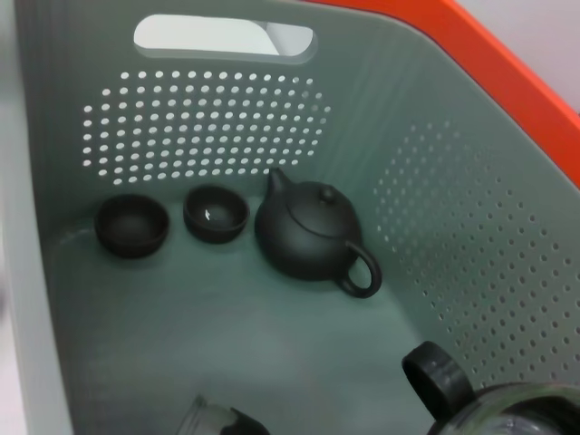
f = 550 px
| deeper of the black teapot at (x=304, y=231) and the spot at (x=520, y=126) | black teapot at (x=304, y=231) |
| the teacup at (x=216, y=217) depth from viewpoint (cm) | 40.1 |
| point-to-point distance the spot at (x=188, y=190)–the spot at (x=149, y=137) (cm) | 6.1 |
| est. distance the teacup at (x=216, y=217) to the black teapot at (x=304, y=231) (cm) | 6.7 |
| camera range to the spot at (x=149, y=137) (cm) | 35.2 |
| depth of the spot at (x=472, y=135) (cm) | 33.8 |
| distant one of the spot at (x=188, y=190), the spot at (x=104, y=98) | spot at (x=188, y=190) |
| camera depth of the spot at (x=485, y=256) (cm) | 34.2 |
